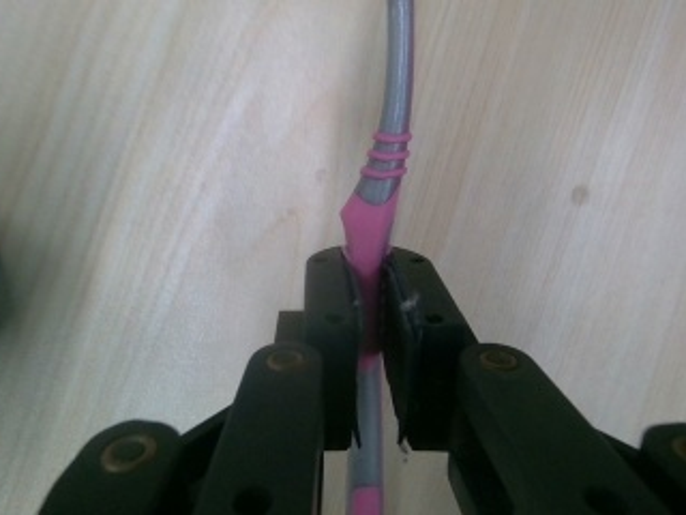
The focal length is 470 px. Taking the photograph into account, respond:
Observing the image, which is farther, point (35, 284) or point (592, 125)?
point (592, 125)

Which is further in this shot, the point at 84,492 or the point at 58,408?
the point at 58,408

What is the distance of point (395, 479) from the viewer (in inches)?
5.98

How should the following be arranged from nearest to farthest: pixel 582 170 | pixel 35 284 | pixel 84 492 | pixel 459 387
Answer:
pixel 84 492 < pixel 459 387 < pixel 35 284 < pixel 582 170

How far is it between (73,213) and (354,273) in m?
0.095

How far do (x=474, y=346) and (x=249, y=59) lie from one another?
114 millimetres

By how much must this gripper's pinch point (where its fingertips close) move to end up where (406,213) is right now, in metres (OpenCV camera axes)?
(0.016, -0.022, 0.037)

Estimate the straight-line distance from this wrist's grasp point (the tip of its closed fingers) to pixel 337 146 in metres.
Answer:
0.055

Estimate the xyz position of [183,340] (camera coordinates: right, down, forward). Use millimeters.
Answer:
(-50, 26, 143)

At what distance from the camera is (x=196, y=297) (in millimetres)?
143

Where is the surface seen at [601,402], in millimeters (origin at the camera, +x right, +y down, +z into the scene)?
(86, 48, 159)

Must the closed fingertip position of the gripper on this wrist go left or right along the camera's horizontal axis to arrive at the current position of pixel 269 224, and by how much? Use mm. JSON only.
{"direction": "left", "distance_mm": 27}

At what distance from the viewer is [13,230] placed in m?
0.136

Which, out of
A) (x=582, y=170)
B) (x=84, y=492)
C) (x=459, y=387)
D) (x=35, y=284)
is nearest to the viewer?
(x=84, y=492)

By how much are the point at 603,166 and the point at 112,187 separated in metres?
0.159

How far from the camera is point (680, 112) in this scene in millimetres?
161

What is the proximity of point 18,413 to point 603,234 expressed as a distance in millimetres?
195

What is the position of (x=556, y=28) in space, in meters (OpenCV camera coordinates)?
(0.070, -0.075, 0.156)

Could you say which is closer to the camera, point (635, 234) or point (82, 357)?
point (82, 357)

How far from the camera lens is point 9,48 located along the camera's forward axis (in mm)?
136

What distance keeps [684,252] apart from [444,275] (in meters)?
0.083

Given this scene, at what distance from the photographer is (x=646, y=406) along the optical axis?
0.161 meters

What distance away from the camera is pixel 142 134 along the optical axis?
141mm

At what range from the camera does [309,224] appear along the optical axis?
5.79 inches

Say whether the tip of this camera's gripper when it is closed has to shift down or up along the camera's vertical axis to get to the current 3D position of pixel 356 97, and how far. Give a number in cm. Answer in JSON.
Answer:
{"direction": "up", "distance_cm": 5.8}

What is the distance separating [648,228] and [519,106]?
60 millimetres

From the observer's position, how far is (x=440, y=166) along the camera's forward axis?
0.498 ft
